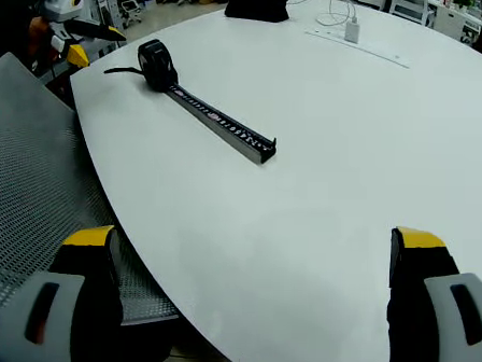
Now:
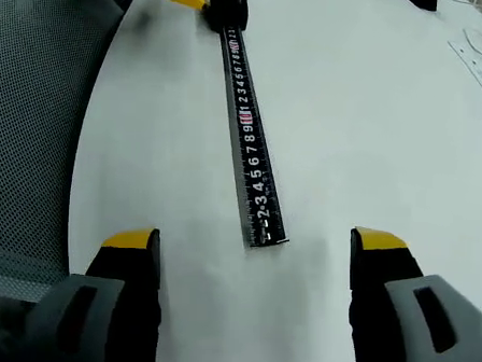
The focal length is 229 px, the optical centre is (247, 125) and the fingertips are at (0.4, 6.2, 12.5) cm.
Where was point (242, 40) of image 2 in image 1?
[181, 88]
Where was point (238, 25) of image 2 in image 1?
[173, 82]
